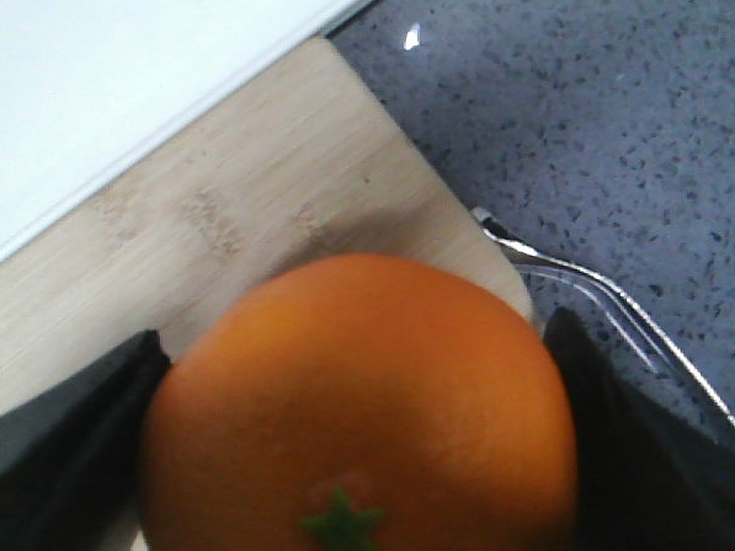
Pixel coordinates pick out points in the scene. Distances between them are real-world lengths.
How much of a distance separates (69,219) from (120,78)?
4.4 centimetres

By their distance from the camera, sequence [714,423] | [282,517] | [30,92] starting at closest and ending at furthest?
[282,517] < [714,423] < [30,92]

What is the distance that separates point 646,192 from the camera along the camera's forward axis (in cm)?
15.7

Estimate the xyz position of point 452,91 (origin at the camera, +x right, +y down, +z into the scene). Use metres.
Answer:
(0.023, -0.051, 0.164)

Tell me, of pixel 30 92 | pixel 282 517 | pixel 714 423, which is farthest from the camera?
pixel 30 92

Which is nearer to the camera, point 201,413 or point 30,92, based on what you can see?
point 201,413

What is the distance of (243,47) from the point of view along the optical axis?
16.6 centimetres

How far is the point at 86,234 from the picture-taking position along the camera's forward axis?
158mm

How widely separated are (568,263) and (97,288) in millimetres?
121

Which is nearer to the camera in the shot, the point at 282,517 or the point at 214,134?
the point at 282,517

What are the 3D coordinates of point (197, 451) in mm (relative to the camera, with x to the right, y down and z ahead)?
(-23, 24, 84)

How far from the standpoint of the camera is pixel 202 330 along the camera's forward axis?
154 millimetres

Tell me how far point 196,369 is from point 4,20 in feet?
0.491

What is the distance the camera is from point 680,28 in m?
0.161

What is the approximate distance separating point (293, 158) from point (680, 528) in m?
0.117

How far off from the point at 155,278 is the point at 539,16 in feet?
0.411

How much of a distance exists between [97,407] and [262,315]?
2.5 cm

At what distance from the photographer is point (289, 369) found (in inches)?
3.30

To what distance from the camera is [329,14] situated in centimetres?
15.9

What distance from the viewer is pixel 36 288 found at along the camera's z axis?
15.8 centimetres

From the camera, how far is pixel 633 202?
0.514ft

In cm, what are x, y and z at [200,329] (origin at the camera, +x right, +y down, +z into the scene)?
(-4.2, 1.4, 15.4)

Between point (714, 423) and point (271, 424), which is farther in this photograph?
point (714, 423)
